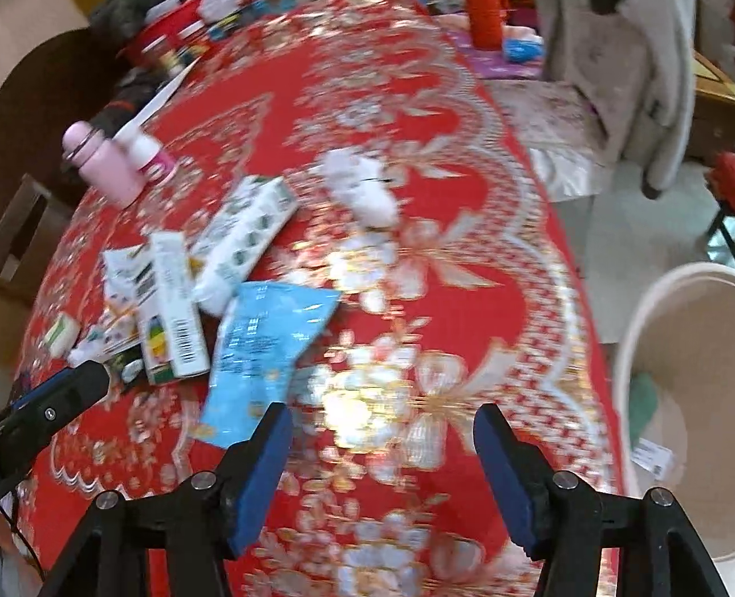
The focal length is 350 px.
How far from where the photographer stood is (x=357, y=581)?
0.142m

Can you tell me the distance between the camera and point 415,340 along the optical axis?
202mm

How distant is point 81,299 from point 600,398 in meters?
0.567

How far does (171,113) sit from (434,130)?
2.180 ft

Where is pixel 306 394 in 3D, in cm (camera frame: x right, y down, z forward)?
(-3.7, 5.8, 20.6)

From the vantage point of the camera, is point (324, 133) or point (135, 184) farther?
point (135, 184)

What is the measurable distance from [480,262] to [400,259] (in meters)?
0.053

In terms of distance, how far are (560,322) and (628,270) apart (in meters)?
1.028

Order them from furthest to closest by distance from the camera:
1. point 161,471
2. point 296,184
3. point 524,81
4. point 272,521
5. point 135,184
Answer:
point 524,81 > point 135,184 > point 296,184 > point 161,471 > point 272,521

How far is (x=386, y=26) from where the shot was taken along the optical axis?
1.665 feet

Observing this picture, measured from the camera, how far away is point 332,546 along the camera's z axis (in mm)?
156

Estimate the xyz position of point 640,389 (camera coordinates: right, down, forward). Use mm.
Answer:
(356, 113, 346)

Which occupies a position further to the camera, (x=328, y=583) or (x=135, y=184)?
(x=135, y=184)

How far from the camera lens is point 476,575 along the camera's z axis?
129mm

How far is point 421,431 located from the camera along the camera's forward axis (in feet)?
0.577

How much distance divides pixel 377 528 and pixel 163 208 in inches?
16.68

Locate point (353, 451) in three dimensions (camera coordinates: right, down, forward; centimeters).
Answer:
(-0.8, 8.4, 18.1)

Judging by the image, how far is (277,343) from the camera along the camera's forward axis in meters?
0.198

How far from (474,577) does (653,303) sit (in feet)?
0.768

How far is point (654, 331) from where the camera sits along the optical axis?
274mm

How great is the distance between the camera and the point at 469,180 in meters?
0.253

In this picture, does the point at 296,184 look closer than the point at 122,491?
No

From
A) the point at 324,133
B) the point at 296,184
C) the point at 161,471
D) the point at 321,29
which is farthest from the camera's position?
the point at 321,29
